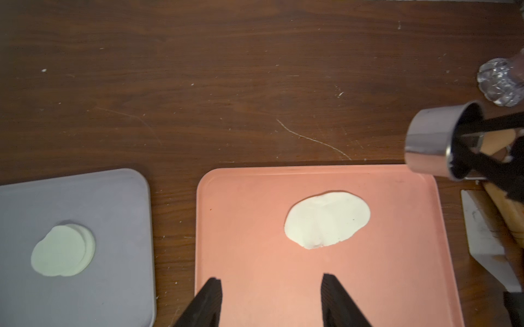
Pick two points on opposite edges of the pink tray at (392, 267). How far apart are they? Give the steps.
Actual size ≈ 38.9 cm
Edge pixels: (196, 245), (447, 245)
Size in pixels = 447 - 196 = 251 px
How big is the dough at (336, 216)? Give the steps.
Actual size ≈ 14.1 cm
Edge pixels: (284, 230), (369, 208)
Size in pixels = √((369 - 284)² + (230 - 208)²) = 88 px
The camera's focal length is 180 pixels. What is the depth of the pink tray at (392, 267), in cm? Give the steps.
Depth = focal length × actual size / size in pixels = 180 × 38.9 / 251 = 27.9 cm
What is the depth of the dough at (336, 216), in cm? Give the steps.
Depth = focal length × actual size / size in pixels = 180 × 14.1 / 88 = 28.8 cm
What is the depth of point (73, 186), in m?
0.268
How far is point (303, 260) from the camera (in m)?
0.272
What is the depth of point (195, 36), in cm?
33.3
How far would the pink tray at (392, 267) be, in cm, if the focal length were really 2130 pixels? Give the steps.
Depth = focal length × actual size / size in pixels = 2130 × 38.9 / 251 = 330.1 cm
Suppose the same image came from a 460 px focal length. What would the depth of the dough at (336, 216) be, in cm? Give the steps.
Depth = focal length × actual size / size in pixels = 460 × 14.1 / 88 = 73.7 cm
